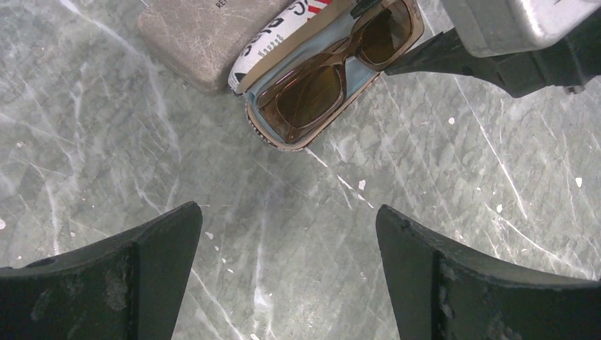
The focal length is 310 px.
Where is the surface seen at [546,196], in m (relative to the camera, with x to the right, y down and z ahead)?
(0.247, 0.025, 0.304)

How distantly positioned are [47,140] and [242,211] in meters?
0.143

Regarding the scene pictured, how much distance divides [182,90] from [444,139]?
23.3 centimetres

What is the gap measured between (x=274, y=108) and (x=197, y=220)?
0.347 feet

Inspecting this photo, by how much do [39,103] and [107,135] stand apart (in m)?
0.049

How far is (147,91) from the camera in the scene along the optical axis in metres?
0.229

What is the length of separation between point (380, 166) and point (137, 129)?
197 millimetres

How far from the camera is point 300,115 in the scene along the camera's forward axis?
0.731 feet

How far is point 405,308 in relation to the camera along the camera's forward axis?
108mm

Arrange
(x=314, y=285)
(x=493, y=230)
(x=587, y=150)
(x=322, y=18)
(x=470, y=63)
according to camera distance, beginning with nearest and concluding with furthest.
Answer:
1. (x=470, y=63)
2. (x=322, y=18)
3. (x=314, y=285)
4. (x=493, y=230)
5. (x=587, y=150)

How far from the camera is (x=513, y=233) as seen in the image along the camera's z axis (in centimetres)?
28.9

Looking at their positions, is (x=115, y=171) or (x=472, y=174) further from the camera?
(x=472, y=174)

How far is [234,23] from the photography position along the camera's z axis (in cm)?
21.6

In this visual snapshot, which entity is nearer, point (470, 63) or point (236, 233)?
point (470, 63)

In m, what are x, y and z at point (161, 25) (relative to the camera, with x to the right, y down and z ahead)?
(-0.093, -0.099, 0.204)

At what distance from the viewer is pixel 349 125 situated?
264mm

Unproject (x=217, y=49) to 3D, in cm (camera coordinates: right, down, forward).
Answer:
(-5.7, -8.4, 21.1)

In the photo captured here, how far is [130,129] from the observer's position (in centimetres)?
22.3

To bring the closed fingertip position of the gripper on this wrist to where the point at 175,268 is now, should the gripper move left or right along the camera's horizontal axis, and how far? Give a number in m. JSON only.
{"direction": "left", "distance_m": 0.042}

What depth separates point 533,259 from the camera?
291 millimetres

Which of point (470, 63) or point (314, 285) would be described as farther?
point (314, 285)

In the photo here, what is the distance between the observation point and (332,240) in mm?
248

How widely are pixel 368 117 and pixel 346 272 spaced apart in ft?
0.437

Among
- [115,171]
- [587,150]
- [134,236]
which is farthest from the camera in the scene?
[587,150]

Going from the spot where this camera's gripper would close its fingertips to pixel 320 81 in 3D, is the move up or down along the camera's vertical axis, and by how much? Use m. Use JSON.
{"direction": "up", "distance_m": 0.083}

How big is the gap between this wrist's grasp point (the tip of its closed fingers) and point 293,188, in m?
0.097

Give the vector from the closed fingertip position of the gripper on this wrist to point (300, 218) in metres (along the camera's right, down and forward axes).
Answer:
(0.006, 0.020, 0.095)
